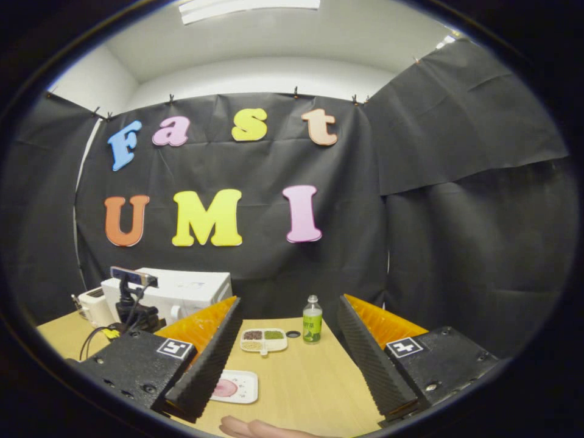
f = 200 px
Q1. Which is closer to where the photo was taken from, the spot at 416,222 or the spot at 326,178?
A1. The spot at 416,222.

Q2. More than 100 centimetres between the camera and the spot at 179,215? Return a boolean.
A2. False

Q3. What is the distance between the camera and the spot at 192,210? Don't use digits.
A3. Eighty-six centimetres.

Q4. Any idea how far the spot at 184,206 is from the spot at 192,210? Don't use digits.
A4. Five centimetres.

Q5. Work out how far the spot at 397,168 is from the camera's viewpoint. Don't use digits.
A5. Eighty-two centimetres.

